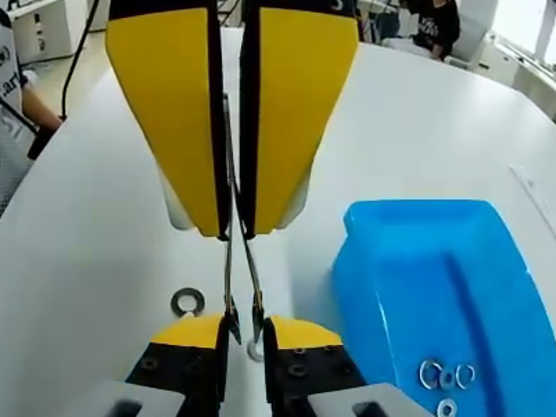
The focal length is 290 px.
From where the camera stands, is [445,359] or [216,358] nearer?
[216,358]

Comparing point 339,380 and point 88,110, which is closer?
point 339,380

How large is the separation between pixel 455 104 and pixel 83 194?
21.65 inches

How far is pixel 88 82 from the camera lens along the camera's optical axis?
1.833m

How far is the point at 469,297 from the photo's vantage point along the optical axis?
6.82 inches

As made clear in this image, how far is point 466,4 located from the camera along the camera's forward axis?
2519 mm

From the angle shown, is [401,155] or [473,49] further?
[473,49]

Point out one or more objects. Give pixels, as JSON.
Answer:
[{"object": "tweezers", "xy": [251, 258]}]

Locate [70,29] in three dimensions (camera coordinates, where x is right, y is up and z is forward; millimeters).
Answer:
(-2122, 1829, 2036)

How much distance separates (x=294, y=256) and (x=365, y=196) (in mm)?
88

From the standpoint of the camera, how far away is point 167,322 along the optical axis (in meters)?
0.144

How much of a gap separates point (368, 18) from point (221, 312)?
93.05 inches

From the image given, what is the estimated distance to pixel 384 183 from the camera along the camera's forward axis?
24.9 cm

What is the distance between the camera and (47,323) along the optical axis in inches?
4.84

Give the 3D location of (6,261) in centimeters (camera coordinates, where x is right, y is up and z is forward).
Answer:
(-18.9, -4.3, 13.8)

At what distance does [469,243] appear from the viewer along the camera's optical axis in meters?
0.183

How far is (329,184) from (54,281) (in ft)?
0.709

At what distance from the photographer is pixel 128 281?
0.508 feet
